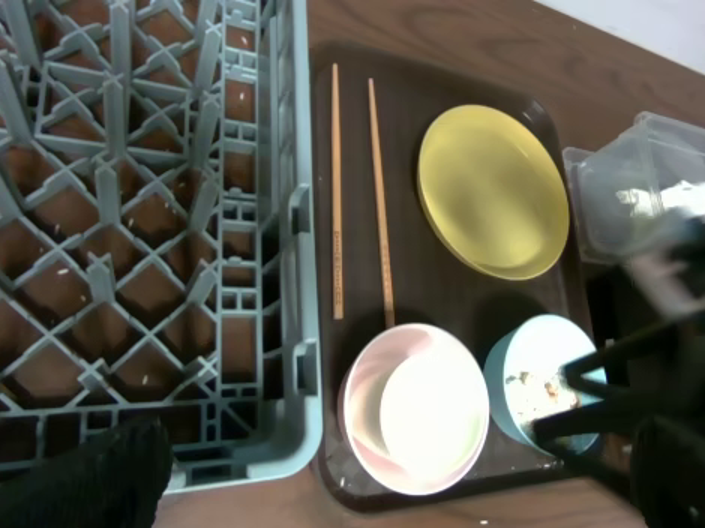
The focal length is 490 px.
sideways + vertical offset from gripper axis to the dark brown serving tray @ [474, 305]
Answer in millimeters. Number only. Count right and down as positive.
(76, 157)
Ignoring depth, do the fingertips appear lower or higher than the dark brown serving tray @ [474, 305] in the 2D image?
lower
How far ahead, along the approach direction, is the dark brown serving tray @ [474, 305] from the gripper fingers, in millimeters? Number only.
325
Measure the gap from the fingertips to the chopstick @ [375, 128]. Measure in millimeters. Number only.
394
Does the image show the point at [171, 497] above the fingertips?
no
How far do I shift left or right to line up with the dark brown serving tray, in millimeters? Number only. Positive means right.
76
